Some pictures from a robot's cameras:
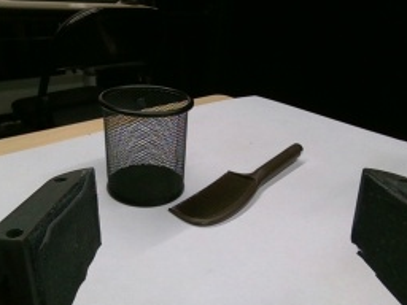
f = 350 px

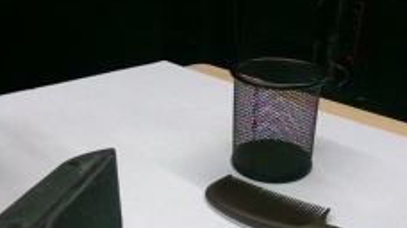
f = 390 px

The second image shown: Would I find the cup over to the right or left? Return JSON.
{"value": "right"}
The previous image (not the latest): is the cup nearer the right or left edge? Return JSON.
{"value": "left"}
